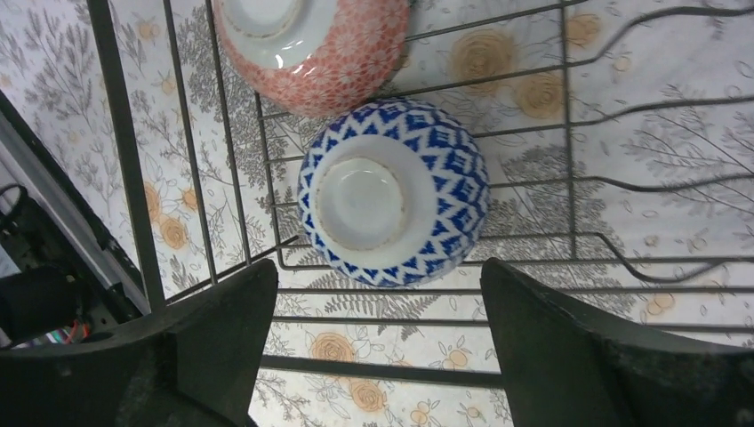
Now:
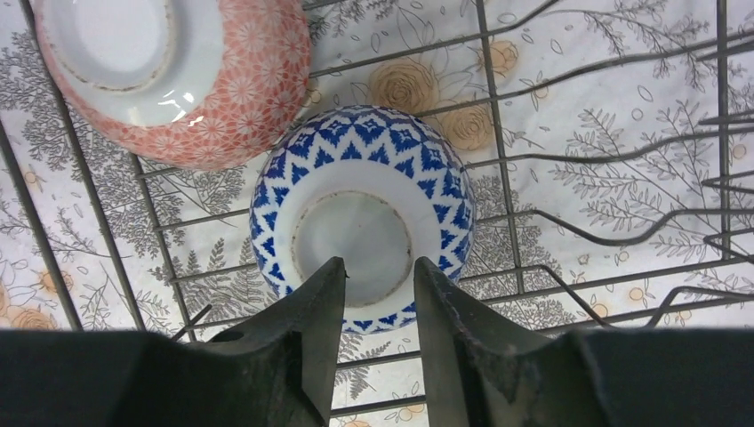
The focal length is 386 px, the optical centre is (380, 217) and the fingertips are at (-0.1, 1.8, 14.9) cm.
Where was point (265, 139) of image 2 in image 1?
[361, 92]
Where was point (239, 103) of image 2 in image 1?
[343, 55]
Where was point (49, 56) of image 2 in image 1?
[217, 14]
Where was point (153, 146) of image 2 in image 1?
[276, 86]
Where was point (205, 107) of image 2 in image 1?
[317, 55]
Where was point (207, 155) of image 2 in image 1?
[314, 98]
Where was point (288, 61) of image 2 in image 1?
[386, 25]
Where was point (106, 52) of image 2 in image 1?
[255, 8]
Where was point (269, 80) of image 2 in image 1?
[369, 38]
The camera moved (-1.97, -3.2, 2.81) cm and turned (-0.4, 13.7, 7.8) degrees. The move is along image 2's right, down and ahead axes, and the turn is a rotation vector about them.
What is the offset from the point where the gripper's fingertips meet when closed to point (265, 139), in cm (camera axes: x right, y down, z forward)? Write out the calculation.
Same point in image 1: (361, 92)
Lens distortion: small
Corrected for the turn = (361, 92) rotated by (0.4, -13.7, -7.8) degrees = (247, 93)
Shift in y = 93 - 139 = -46 px
Pixels from centre = 93 - 217 = -124 px
Depth = (focal length * move down - pixels from centre * move ahead) / shift = (386 * (-3.2) - (-124) * 2.81) / (-46) = (-1235.2 - (-348.44)) / (-46) = -886.76 / (-46) = 19.3 cm
Right of the camera = (x - centre x) * depth / focal length = (265 - 380) * 19.3 / 386 = -5.8 cm
Down from the camera = (y - centre y) * depth / focal length = (139 - 217) * 19.3 / 386 = -3.9 cm
From the fingertips = (right, down, depth) - fingertips = (-5.8, -3.9, 19.3) - (-0.1, 1.8, 14.9) = (-5.7, -5.7, 4.4) cm
Between the fingers? no
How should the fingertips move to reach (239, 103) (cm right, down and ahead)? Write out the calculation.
Same point in image 1: (343, 55)
Lens distortion: small
Corrected for the turn = (343, 55) rotated by (0.4, -13.7, -7.8) degrees = (222, 55)
Shift in y = 55 - 103 = -48 px
Pixels from centre = 55 - 217 = -162 px
Depth = (focal length * move down - pixels from centre * move ahead) / shift = (386 * (-3.2) - (-162) * 2.81) / (-48) = (-1235.2 - (-455.22)) / (-48) = -779.98 / (-48) = 16.2 cm
Right of the camera = (x - centre x) * depth / focal length = (239 - 380) * 16.2 / 386 = -5.9 cm
Down from the camera = (y - centre y) * depth / focal length = (103 - 217) * 16.2 / 386 = -4.8 cm
From the fingertips = (right, down, depth) - fingertips = (-5.9, -4.8, 16.2) - (-0.1, 1.8, 14.9) = (-5.8, -6.6, 1.3) cm
Between the fingers? no
